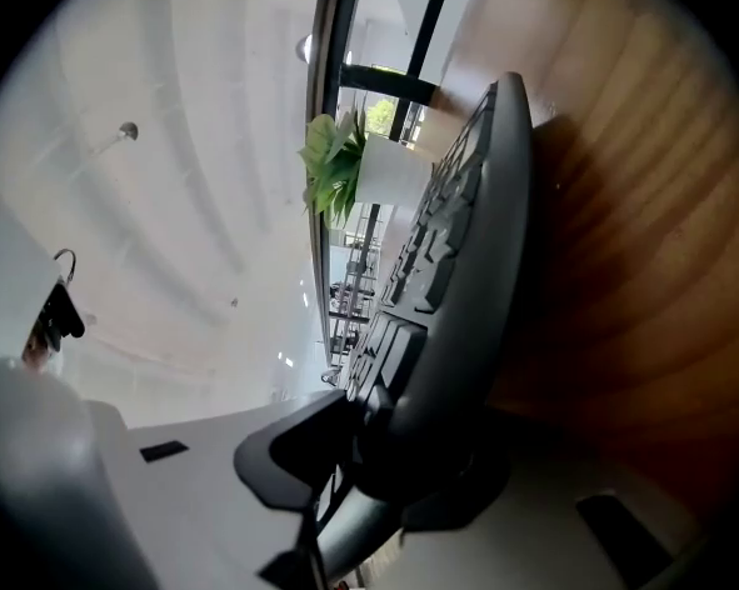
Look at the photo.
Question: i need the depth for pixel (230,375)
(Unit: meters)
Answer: 3.065 meters

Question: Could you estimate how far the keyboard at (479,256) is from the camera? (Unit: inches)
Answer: 2.2 inches

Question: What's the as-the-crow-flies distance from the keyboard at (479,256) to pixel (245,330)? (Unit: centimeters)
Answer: 436.6 centimeters

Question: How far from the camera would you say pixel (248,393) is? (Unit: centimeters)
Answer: 330.4 centimeters

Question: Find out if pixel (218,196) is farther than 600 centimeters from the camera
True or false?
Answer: false

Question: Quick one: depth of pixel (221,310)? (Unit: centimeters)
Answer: 305.7 centimeters

